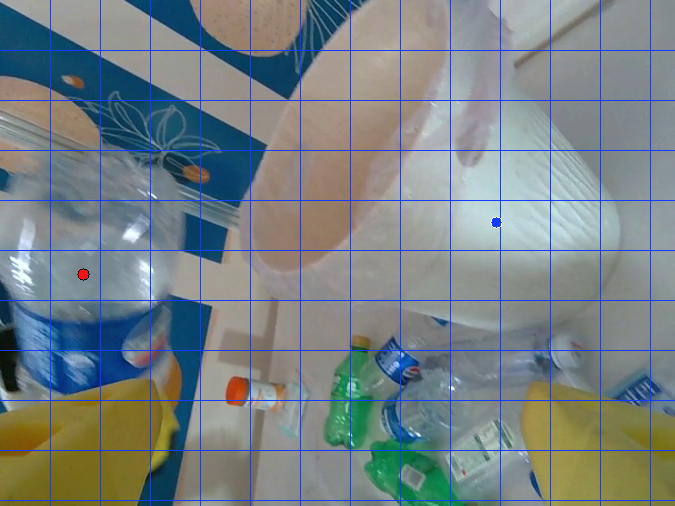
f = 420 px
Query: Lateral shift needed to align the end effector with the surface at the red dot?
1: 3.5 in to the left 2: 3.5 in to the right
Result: 1
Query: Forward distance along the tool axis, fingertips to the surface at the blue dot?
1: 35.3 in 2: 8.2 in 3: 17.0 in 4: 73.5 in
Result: 2
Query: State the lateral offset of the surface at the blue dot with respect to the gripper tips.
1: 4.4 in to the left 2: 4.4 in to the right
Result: 2
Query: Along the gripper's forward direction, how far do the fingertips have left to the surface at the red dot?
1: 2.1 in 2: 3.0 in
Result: 1
